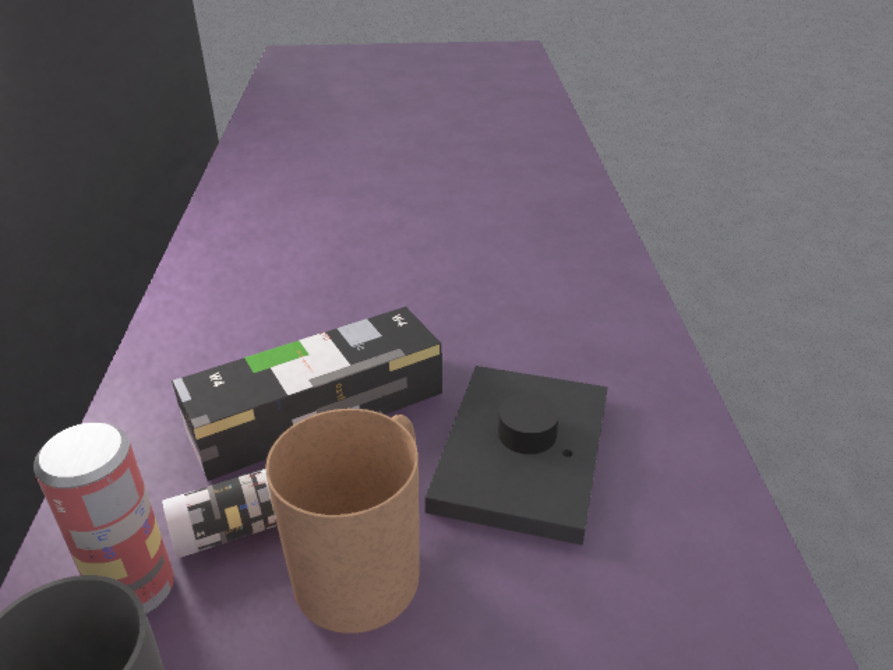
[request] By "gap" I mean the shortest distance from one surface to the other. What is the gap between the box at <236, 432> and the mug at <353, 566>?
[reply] 10 centimetres
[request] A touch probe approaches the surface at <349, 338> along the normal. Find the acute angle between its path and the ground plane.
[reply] 90 deg
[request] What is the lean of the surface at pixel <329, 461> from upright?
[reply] 1 deg
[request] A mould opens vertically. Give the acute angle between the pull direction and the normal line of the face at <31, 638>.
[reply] 88 deg
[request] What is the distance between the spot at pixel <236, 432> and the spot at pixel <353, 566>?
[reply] 19 centimetres
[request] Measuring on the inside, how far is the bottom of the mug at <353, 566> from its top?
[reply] 11 centimetres
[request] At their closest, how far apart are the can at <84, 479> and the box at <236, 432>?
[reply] 8 centimetres
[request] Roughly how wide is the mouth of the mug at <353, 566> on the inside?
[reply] 9 centimetres
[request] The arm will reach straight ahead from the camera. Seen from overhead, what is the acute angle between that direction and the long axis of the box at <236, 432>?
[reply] 60 deg
